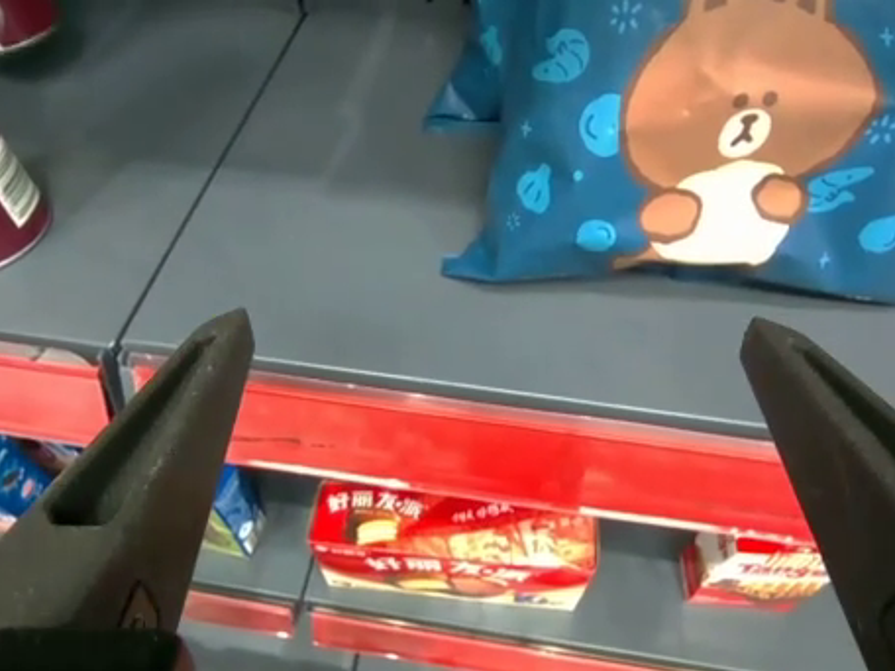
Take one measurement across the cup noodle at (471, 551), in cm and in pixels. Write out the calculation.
Actual size: about 23.6 cm
Edge pixels: (311, 531), (595, 567)
Size in pixels = sqrt((595 - 311)^2 + (567 - 531)^2) = 286 px
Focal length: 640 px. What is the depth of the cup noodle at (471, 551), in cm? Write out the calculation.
Distance from the camera = focal length * actual size / size in pixels = 640 * 23.6 / 286 = 52.8 cm
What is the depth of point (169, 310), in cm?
28.1
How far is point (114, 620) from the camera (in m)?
0.072
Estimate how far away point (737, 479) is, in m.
0.250
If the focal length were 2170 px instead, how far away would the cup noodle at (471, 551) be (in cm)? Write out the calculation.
Distance from the camera = focal length * actual size / size in pixels = 2170 * 23.6 / 286 = 179.1 cm
